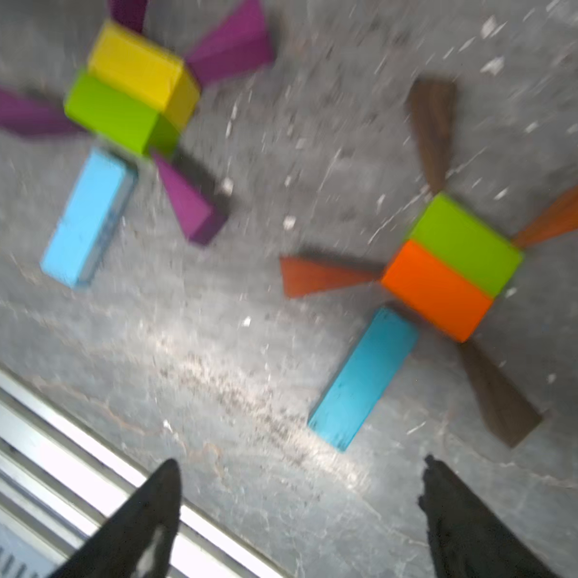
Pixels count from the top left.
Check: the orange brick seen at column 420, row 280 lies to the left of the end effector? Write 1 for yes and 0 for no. 0
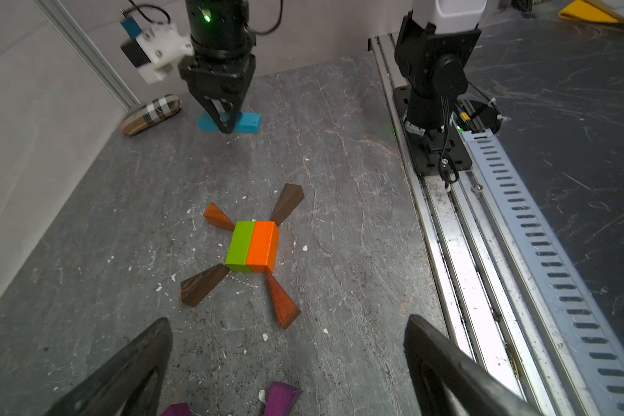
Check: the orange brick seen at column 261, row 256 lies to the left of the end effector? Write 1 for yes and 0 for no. 1
